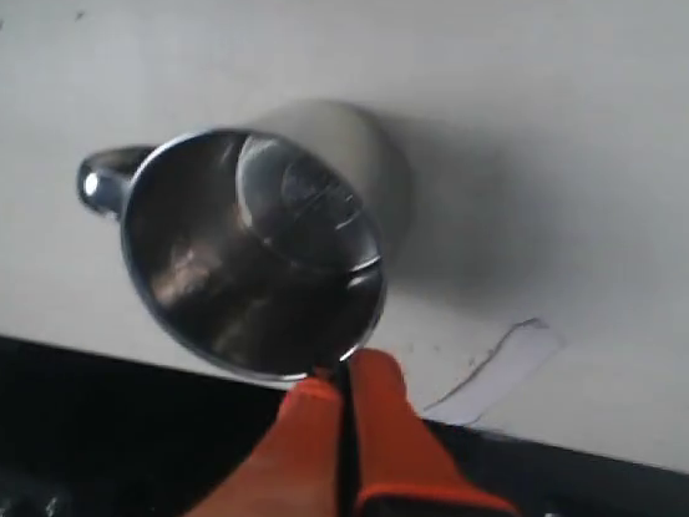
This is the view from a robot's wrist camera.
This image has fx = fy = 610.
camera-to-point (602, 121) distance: 21.1 centimeters
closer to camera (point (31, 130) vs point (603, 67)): point (603, 67)
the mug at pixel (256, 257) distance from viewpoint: 25.0 centimeters
